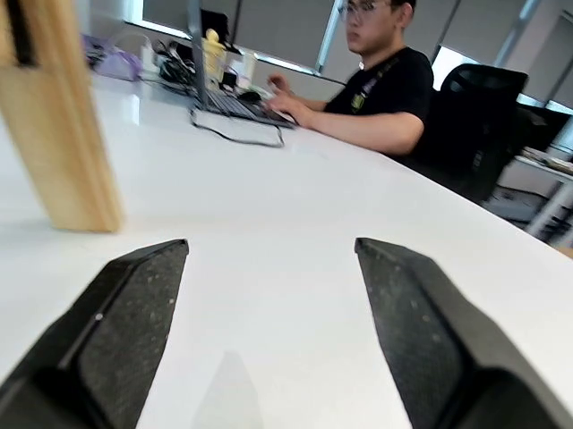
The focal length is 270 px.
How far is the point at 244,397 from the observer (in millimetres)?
108

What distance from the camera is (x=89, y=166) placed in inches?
5.87

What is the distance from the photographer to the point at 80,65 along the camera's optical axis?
0.127 metres

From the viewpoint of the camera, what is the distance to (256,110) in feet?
2.667

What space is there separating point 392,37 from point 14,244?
1031mm

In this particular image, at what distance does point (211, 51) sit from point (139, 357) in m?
1.069

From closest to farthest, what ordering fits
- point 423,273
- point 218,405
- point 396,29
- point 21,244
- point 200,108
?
point 423,273 < point 218,405 < point 21,244 < point 200,108 < point 396,29

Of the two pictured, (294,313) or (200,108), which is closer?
(294,313)

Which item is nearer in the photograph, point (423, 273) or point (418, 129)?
point (423, 273)

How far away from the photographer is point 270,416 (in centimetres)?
10.5

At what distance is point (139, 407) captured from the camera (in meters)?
0.069

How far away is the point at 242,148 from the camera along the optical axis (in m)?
0.443

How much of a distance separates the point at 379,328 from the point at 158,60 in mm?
1154

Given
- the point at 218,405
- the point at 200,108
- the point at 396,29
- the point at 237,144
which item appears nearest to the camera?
the point at 218,405

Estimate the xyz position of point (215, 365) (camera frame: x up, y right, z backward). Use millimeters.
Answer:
(-58, -28, -116)

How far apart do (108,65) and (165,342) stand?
897 mm

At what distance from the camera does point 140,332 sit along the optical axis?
0.070 m

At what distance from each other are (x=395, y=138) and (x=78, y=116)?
750 mm

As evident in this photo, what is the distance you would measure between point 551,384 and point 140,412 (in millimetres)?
214

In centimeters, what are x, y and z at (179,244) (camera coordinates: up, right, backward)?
(-0.5, -3.6, -9.7)

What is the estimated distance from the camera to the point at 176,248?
0.307 ft

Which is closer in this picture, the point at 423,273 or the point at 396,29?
the point at 423,273

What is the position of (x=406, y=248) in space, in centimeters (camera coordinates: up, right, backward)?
(-0.6, 3.7, -8.1)
